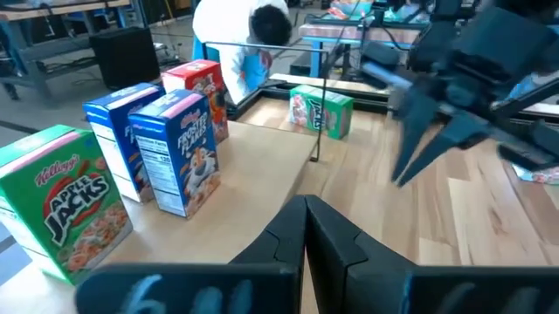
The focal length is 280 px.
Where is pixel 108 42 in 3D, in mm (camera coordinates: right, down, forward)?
(-1783, -1212, 2893)

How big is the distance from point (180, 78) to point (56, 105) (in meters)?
3.333

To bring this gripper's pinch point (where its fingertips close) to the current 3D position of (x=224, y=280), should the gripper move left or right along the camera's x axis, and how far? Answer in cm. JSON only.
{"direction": "left", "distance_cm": 1.7}

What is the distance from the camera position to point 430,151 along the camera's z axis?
247 millimetres

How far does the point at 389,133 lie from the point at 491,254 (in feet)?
0.938

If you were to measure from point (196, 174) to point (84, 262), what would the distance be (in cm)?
12.8

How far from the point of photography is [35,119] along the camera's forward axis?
260.4cm

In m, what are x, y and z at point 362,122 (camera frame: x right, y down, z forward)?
(0.172, -0.078, 0.597)

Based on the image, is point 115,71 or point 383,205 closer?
point 383,205

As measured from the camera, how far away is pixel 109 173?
255 millimetres

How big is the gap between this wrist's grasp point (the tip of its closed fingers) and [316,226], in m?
0.028

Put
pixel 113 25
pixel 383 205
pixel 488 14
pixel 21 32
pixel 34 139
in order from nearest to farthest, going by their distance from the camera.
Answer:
pixel 488 14 < pixel 34 139 < pixel 383 205 < pixel 21 32 < pixel 113 25

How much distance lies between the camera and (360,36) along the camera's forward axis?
5.062ft

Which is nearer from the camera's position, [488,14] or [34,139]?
[488,14]

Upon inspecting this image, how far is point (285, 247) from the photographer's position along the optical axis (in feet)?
0.213

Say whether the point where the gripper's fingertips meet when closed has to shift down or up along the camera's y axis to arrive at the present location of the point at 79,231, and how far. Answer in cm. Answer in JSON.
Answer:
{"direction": "down", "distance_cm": 4.4}

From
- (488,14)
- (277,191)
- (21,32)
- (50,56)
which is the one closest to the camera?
(488,14)

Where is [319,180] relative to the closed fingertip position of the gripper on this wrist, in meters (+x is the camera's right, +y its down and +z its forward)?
(0.048, 0.014, 0.327)

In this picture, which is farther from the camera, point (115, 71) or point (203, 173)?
point (115, 71)

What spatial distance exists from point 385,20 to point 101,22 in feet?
12.136

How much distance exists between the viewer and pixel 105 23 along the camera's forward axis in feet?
11.893

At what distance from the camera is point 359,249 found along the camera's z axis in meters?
0.064

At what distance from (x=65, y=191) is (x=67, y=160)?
26 millimetres

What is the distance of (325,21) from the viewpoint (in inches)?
66.56

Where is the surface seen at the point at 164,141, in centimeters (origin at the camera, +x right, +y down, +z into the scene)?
(-10.7, -1.6, 25.9)

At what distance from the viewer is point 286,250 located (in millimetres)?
63

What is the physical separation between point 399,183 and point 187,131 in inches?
8.18
